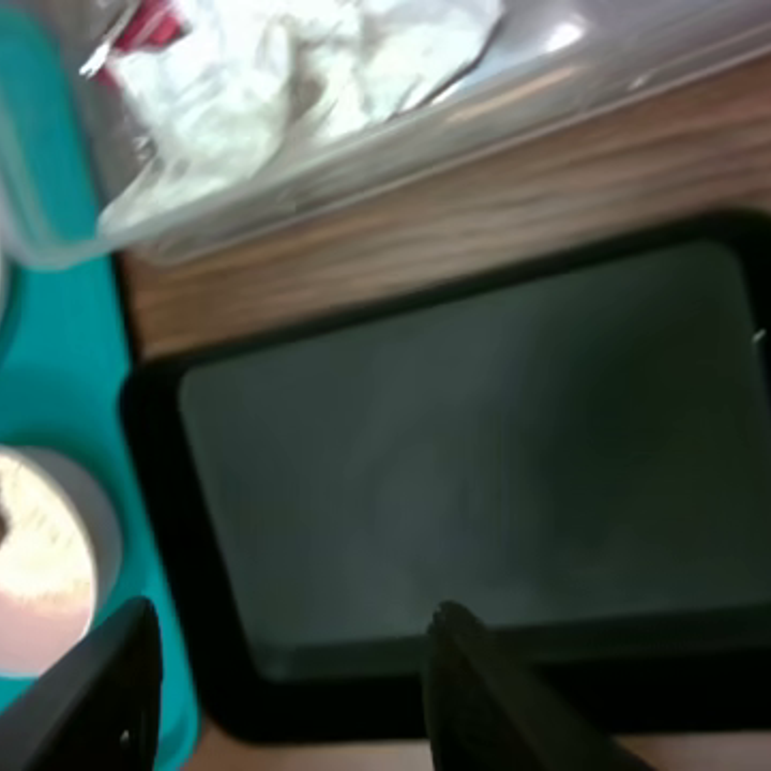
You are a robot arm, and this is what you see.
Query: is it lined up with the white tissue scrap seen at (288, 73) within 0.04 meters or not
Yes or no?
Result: No
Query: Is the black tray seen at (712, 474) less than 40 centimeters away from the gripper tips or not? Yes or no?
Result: Yes
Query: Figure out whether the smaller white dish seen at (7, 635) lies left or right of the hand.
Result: Left
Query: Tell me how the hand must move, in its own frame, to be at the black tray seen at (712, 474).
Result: Right 6.6 inches, then down 3.0 inches, then forward 6.4 inches
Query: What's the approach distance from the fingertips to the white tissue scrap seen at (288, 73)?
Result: Approximately 8.2 inches
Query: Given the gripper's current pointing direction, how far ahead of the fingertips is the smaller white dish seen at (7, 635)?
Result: Approximately 8.0 inches
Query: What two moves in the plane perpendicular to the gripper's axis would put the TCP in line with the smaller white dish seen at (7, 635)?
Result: Left 5.9 inches, then down 7.9 inches
